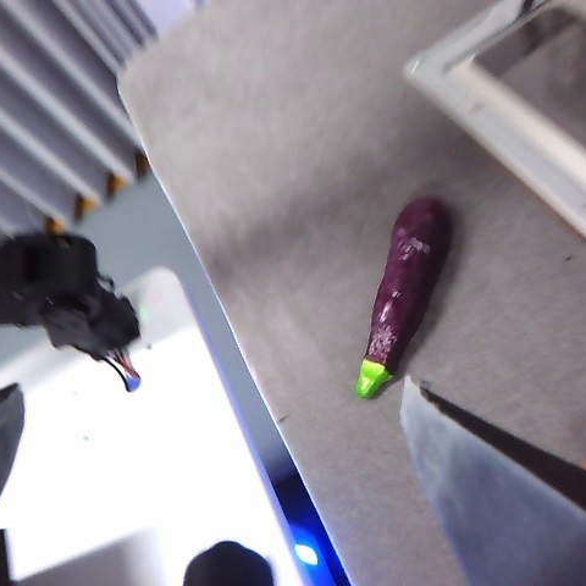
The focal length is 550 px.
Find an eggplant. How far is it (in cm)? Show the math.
Position in the image: (405, 292)
Edge pixels: (384, 384), (431, 198)
Size in the image = √((431 - 384)² + (384 - 198)²) = 192 px
Actual size ≈ 15.1 cm
Depth = focal length · actual size / size in the image = 550 · 15.1 / 192 = 43.3 cm
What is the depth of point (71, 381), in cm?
56.0
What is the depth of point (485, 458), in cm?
10.0
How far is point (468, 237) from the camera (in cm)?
44.6
